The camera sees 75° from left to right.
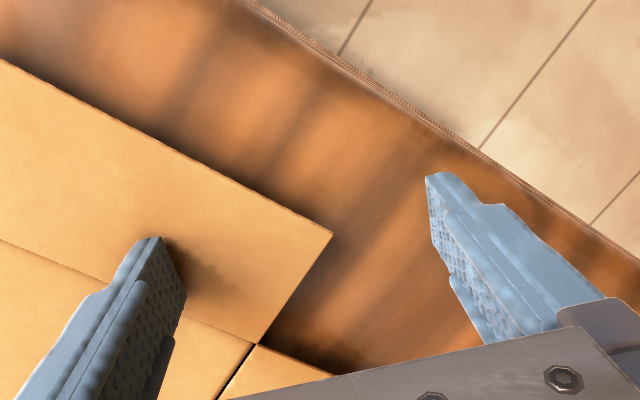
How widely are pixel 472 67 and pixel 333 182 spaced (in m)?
0.864

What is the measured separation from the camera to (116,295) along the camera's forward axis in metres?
0.118

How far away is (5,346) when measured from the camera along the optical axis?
0.166m

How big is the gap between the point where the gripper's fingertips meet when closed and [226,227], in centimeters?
2.7

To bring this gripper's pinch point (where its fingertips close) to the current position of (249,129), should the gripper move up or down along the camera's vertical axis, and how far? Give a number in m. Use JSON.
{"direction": "up", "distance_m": 0.039}

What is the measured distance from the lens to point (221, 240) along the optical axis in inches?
5.99

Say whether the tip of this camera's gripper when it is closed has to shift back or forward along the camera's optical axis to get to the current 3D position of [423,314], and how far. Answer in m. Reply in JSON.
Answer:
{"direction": "forward", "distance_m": 0.036}

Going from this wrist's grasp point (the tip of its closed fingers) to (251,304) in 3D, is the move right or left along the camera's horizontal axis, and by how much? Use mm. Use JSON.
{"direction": "left", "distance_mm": 20}

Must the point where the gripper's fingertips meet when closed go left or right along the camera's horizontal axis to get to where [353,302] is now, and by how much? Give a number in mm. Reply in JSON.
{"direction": "right", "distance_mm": 22}

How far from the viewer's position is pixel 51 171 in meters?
0.137

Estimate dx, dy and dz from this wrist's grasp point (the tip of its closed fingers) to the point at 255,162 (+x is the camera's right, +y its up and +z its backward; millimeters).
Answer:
(-17, 28, -1)

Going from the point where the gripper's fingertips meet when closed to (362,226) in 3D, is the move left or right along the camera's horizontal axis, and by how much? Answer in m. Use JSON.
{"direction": "right", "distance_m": 0.024}

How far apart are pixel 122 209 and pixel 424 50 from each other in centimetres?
85.8

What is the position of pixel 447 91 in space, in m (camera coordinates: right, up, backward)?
(0.283, 0.241, -0.924)

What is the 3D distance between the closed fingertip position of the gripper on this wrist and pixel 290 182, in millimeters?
22

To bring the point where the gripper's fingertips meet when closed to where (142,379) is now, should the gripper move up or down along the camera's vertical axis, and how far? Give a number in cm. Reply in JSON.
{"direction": "down", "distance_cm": 3.5}

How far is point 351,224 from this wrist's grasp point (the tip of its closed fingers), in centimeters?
2.5

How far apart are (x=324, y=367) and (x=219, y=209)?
98 mm

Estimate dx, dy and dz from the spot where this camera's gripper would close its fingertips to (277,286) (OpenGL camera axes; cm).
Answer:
(-0.9, -2.0, -0.9)

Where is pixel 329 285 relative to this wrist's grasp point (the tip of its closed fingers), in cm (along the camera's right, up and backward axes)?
(1.1, -2.2, -2.6)
